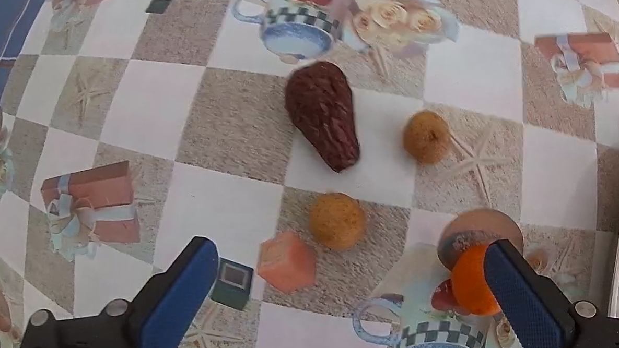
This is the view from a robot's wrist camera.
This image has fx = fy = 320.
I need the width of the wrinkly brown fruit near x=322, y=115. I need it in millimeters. about 29 millimeters
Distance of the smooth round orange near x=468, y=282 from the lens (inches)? about 5.2 inches
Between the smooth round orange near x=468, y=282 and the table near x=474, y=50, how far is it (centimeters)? about 14.1 centimeters
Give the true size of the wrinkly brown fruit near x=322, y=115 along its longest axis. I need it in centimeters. about 5.3 centimeters
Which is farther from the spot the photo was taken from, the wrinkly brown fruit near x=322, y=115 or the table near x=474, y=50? the table
